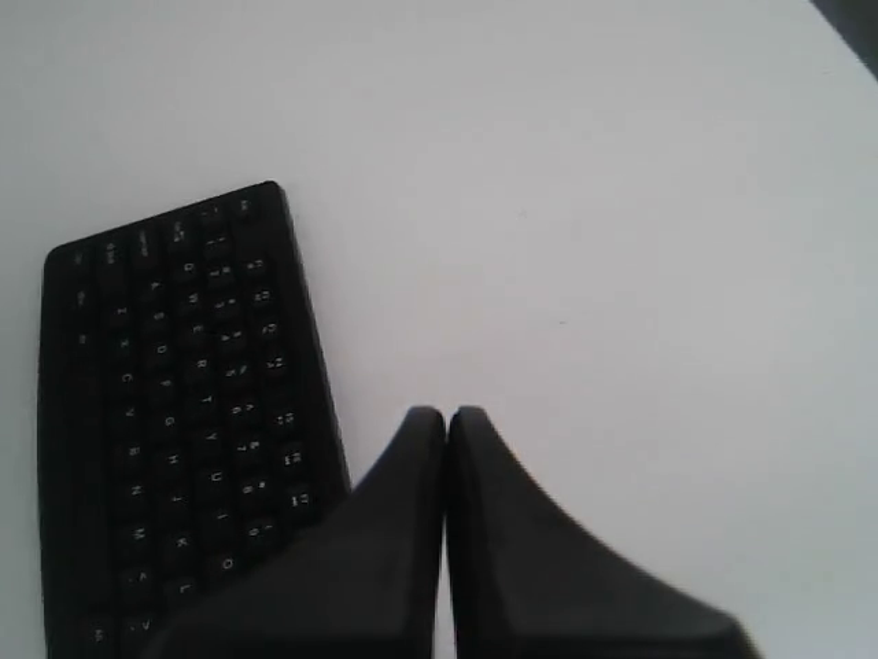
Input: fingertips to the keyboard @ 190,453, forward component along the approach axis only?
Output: 16.9 centimetres.
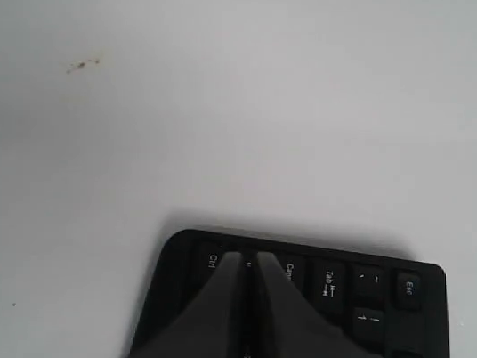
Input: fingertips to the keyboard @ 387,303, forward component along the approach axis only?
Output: 7.3 centimetres.
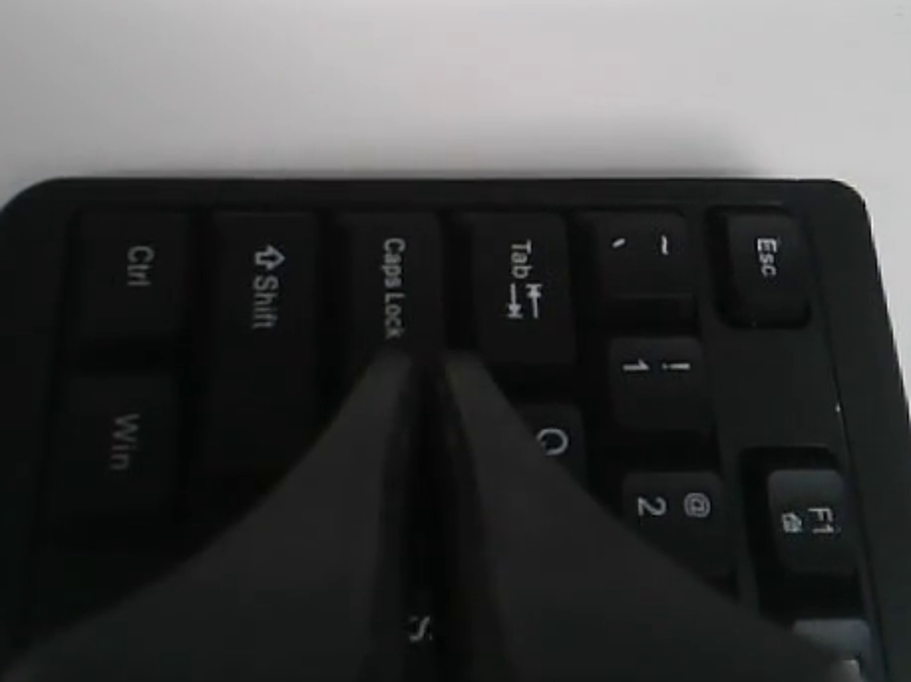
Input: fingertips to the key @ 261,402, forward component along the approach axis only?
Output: 1.7 centimetres.
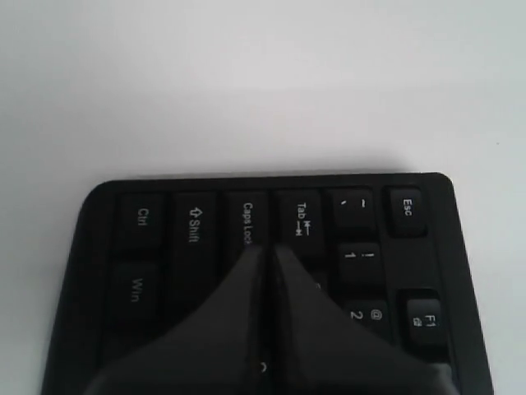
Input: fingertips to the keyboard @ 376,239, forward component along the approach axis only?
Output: 2.5 centimetres.
